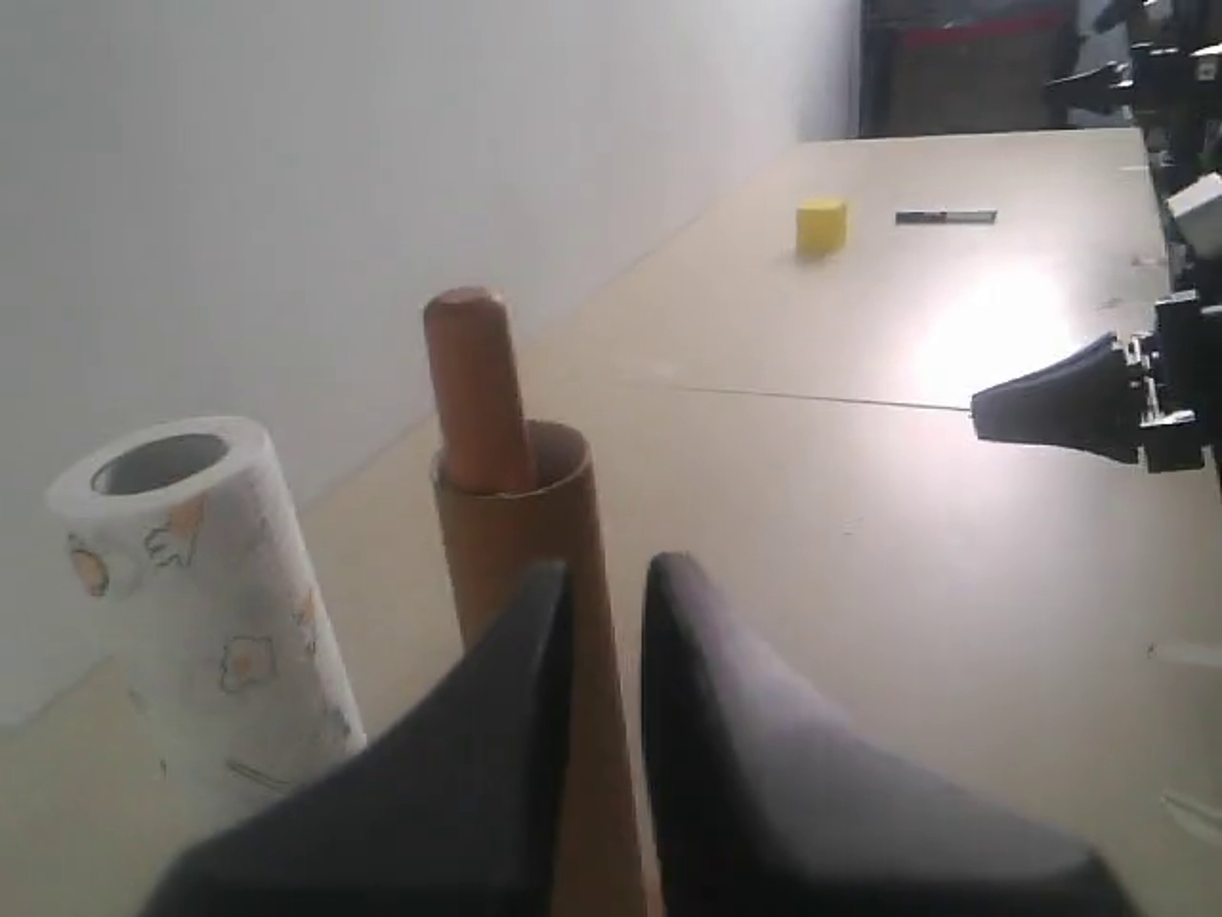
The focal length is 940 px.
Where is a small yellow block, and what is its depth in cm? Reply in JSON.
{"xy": [820, 224], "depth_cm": 139.5}
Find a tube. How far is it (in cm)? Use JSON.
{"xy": [526, 514], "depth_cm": 26.9}
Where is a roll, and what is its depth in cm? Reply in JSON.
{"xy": [201, 593], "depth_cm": 34.5}
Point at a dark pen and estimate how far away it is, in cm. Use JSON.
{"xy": [946, 216], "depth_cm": 147.7}
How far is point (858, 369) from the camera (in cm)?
98.0
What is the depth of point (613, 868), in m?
0.326
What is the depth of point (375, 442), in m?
0.893
